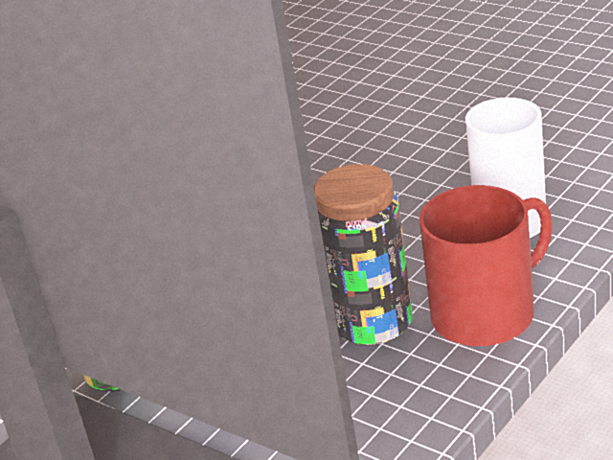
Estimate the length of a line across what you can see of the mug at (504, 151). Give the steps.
True span ~ 6.4 cm
Opposite edges: (468, 153), (542, 149)
Span in pixels = sqrt((542 - 468)**2 + (153 - 149)**2) = 74 px
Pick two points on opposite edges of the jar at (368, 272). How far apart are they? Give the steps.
True span ~ 14.9 cm
Opposite edges: (351, 165), (380, 342)
Span in pixels = sqrt((380 - 351)**2 + (342 - 165)**2) = 179 px
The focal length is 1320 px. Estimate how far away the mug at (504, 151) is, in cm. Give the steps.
Depth = focal length * true span / span in pixels = 1320 * 6.4 / 74 = 114.2 cm
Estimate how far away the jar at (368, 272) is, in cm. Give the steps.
Depth = focal length * true span / span in pixels = 1320 * 14.9 / 179 = 109.9 cm
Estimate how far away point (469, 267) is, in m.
1.038
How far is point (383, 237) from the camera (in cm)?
104.2
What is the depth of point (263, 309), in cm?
72.5
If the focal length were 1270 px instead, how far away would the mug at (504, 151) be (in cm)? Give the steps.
Depth = focal length * true span / span in pixels = 1270 * 6.4 / 74 = 109.8 cm
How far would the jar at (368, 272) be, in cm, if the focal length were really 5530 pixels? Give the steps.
Depth = focal length * true span / span in pixels = 5530 * 14.9 / 179 = 460.3 cm
